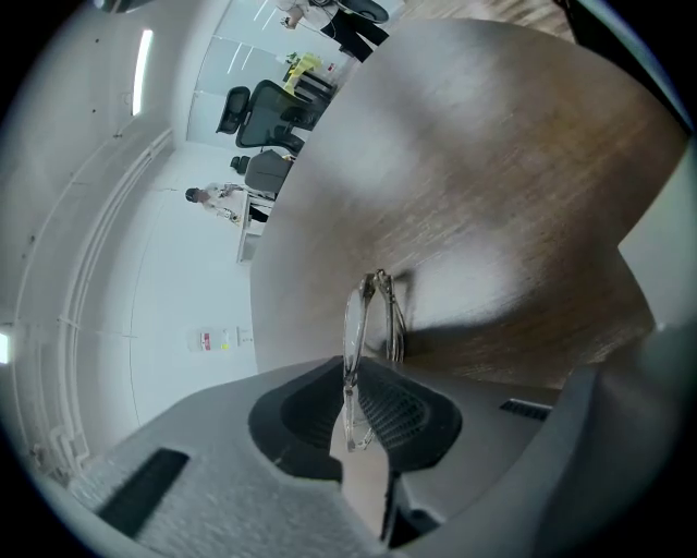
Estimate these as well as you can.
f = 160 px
Prompt: Which one is farther, camera-wise: the surface at 420,167 or the surface at 371,203?
Response: the surface at 371,203

Prompt: Now find how far the surface at 467,186 is from the surface at 200,323.
Response: 95.5 in

Prompt: distance from camera to the surface at 305,157?
Response: 9.8 in

Prompt: does the surface at 386,207 exceed 6 in in distance from the camera
Response: no

Prompt: please estimate depth for the surface at 200,323
Response: 60.8 in

Prompt: What's the distance from my viewpoint to the surface at 376,162?
Response: 4.8 in

Prompt: The surface at 467,186 — depth?
Response: 2.7 in

Prompt: Checking: how far is the surface at 305,157 from the surface at 420,167?
Response: 9.6 in

